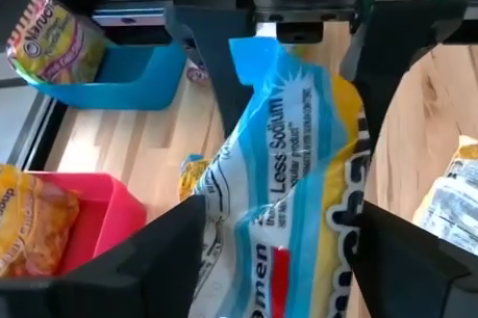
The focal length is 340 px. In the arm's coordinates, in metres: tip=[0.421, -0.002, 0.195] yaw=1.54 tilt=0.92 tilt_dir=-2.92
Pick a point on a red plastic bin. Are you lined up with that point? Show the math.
Red plastic bin: at (111, 217)
Going straight down, the gripper lands at: (278, 212)
Error right in the picture ≈ -0.184 m
Error up in the picture ≈ 0.064 m
Picture right, in the arm's axes = (cos(yaw), sin(yaw)) = (cos(1.54), sin(1.54)) = (0.031, 1.000)
Picture up, in the arm's axes = (-sin(yaw), cos(yaw)) = (-1.000, 0.031)
Move = error right × picture right + error up × picture up = -0.184 × (0.031, 1.000) + 0.064 × (-1.000, 0.031) = (-0.070, -0.182) m
Goal = tip + move = (0.421, -0.002) + (-0.070, -0.182) = (0.351, -0.184) m
Length of the move = √((-0.070)² + (-0.182)²) = 0.195 m
Lined up (within 0.02 m)? 0.195 ≥ 0.02, so no
